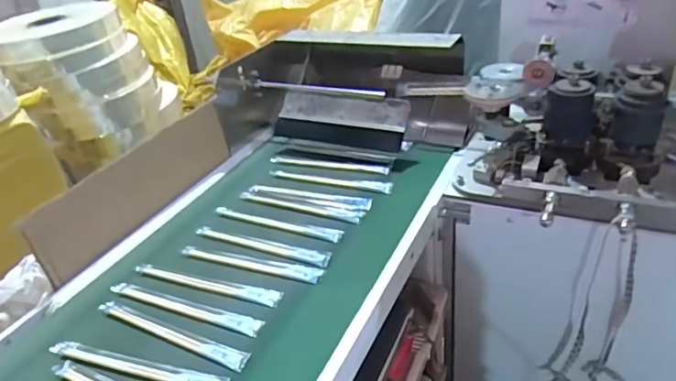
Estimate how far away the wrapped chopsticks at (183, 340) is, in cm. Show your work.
Edge pixels: (98, 306), (245, 364)
True size ~ 18.9 cm
Size in the image = sqrt((245 - 98)**2 + (364 - 306)**2) = 158 px
Focal length ~ 520 px
Distance from the camera = focal length * true size / size in the image = 520 * 18.9 / 158 = 62.2 cm
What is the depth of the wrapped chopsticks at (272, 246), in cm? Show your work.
Edge pixels: (196, 232), (329, 260)
True size ~ 19.9 cm
Size in the image = sqrt((329 - 196)**2 + (260 - 232)**2) = 136 px
Distance from the camera = focal length * true size / size in the image = 520 * 19.9 / 136 = 76.1 cm
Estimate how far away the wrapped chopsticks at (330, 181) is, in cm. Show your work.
Edge pixels: (270, 173), (392, 188)
True size ~ 21.2 cm
Size in the image = sqrt((392 - 270)**2 + (188 - 173)**2) = 123 px
Distance from the camera = focal length * true size / size in the image = 520 * 21.2 / 123 = 89.6 cm
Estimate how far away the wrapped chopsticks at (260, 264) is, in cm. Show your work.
Edge pixels: (181, 250), (320, 278)
True size ~ 19.7 cm
Size in the image = sqrt((320 - 181)**2 + (278 - 250)**2) = 142 px
Distance from the camera = focal length * true size / size in the image = 520 * 19.7 / 142 = 72.1 cm
